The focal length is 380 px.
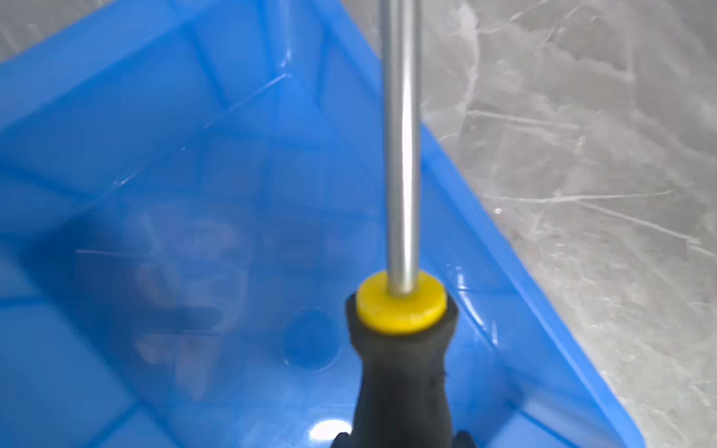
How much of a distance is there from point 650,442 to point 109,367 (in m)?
0.246

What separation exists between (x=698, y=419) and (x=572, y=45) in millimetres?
202

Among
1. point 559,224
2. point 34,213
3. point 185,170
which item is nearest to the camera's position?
point 34,213

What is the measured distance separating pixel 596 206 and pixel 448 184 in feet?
0.380

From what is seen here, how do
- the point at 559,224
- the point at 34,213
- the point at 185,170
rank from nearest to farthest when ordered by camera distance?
the point at 34,213 < the point at 185,170 < the point at 559,224

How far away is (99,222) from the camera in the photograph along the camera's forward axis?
0.150 m

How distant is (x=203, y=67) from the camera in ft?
0.434

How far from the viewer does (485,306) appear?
147 mm

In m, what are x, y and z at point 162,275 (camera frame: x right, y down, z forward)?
(-0.071, 0.018, 0.151)

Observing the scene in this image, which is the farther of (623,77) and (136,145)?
(623,77)

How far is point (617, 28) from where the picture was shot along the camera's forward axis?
19.7cm

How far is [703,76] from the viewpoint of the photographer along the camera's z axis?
204mm

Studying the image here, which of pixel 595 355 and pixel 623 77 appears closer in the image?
pixel 595 355

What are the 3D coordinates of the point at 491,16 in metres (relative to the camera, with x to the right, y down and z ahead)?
(0.067, -0.097, 0.184)

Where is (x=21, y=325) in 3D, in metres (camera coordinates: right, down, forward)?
(-0.097, 0.028, 0.123)

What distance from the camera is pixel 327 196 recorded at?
162 mm

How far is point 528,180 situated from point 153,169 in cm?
16.1

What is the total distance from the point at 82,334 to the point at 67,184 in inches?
1.90

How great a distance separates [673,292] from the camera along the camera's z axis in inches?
7.25

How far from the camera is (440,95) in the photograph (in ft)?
0.572

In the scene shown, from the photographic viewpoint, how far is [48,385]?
11.5cm

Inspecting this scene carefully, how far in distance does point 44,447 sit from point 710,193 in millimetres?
306

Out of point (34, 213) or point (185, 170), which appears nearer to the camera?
point (34, 213)
